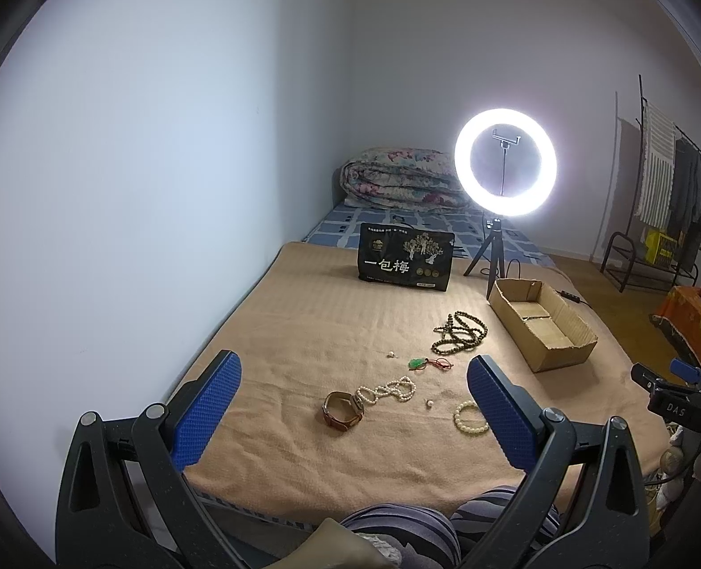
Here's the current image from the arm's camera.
The Euclidean distance from the surface at (479, 74) to the surface at (174, 164) measures 75.1 inches.
Taking depth into account, the surface at (199, 91) and the surface at (553, 338) are 34.5 inches apart.
Between the surface at (474, 194) and the surface at (199, 91), the greater distance from the camera belongs to the surface at (474, 194).
Comparing the surface at (450, 63) and the surface at (553, 338), the smaller distance from the camera belongs to the surface at (553, 338).
From the lens, the surface at (541, 334) is about 19.8 inches away.
In camera coordinates, the surface at (479, 74) has a depth of 50.5 inches.
